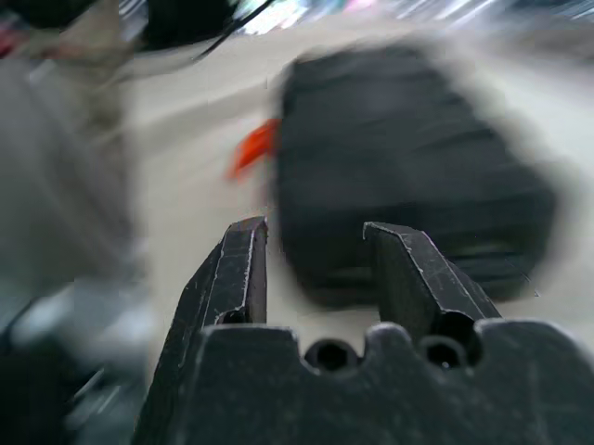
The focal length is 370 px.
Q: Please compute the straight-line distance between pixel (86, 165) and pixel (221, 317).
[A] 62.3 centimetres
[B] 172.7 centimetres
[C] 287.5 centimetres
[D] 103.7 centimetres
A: D
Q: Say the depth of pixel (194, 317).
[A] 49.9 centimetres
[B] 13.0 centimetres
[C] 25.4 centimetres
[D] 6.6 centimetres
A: D
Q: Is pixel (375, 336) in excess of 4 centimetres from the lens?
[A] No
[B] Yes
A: B
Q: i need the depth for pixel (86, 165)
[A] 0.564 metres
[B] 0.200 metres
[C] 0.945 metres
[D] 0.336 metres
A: C
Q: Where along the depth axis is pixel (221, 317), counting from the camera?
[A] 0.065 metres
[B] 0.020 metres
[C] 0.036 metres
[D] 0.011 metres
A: A
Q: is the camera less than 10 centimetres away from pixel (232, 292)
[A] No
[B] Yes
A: B
